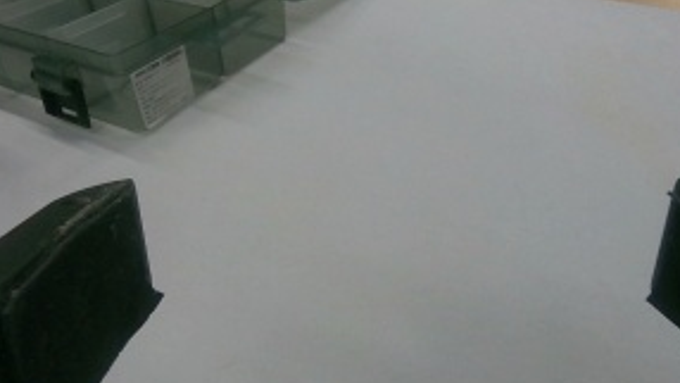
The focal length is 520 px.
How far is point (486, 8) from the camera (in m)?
0.364
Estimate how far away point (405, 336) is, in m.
0.165
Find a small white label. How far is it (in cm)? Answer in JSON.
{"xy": [162, 82], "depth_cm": 24.7}
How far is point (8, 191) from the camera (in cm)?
22.1
